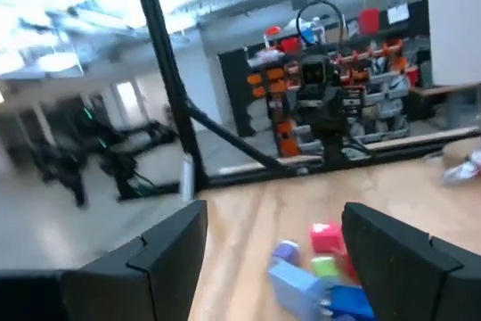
### Estimate how far the red block seen at <326, 235> sits to the left or right of the gripper tips.
a: left 0.103 meters
b: right 0.103 meters
b

### The red block seen at <326, 235>: does the gripper go up or down in its camera picture to point straight at it?
a: up
b: down
b

### What's the approach-axis offset to the red block seen at <326, 235> from the fingertips?
a: 0.485 meters
b: 0.346 meters
c: 0.246 meters
c

